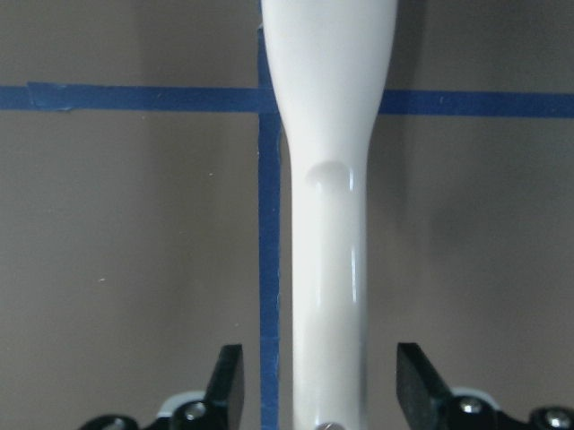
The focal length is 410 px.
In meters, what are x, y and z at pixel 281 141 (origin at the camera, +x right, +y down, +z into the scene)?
(-0.005, -0.031, 0.178)

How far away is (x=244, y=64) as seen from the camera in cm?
16.8

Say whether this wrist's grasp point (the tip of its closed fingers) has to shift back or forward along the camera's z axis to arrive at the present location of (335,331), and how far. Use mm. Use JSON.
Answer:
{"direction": "back", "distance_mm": 35}

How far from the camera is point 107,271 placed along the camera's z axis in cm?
20.2

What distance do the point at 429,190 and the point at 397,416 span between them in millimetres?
131

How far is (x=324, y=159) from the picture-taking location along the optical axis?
0.395ft

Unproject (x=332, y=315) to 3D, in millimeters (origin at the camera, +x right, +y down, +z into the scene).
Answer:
(12, 31, 124)

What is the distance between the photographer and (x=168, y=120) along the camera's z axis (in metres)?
0.176

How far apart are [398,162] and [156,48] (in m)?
0.111

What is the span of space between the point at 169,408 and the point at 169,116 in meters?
0.157

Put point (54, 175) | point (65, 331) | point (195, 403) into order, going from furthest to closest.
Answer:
point (65, 331), point (54, 175), point (195, 403)

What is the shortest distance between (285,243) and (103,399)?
0.460ft

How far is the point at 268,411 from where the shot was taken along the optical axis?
0.753ft

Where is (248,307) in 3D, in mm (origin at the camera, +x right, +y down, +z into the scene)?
(-22, 48, 208)

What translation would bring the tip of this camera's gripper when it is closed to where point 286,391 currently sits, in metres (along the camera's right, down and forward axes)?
(-0.014, 0.037, 0.065)

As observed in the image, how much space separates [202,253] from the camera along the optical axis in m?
0.198

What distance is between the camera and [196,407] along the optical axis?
10.8 cm

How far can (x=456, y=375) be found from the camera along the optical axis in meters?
0.219

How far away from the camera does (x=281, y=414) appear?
0.756ft

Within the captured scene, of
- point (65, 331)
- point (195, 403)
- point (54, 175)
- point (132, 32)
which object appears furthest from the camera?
point (65, 331)

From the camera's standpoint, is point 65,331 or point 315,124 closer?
point 315,124

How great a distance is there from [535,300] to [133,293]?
199 millimetres

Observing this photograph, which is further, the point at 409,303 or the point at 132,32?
the point at 409,303

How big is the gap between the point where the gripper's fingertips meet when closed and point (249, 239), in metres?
0.066

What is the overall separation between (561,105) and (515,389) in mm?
149

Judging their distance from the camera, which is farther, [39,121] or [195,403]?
[39,121]

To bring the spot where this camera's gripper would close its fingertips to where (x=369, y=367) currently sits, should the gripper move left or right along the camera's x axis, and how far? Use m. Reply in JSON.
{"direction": "right", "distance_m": 0.030}
